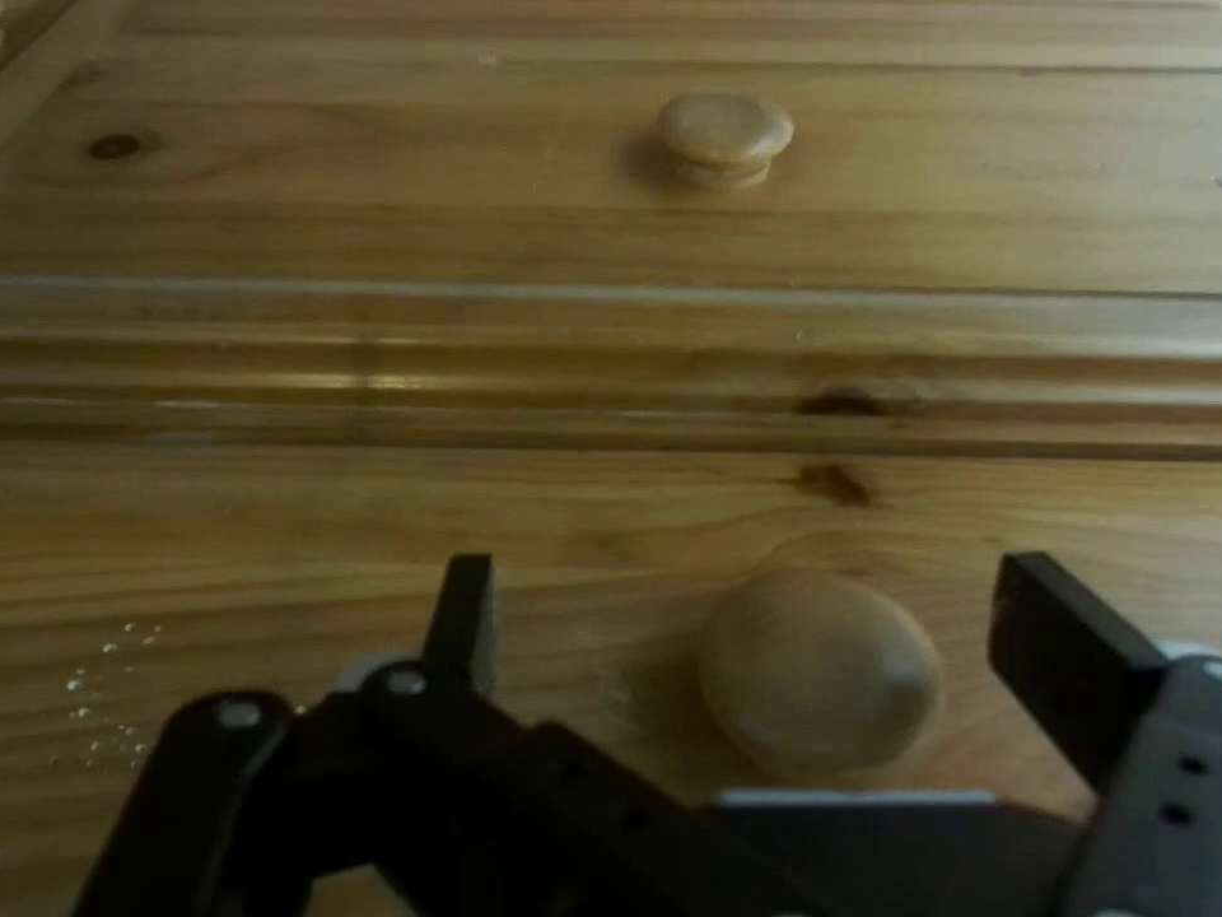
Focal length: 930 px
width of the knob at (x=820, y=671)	5 cm
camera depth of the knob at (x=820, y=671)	18 cm
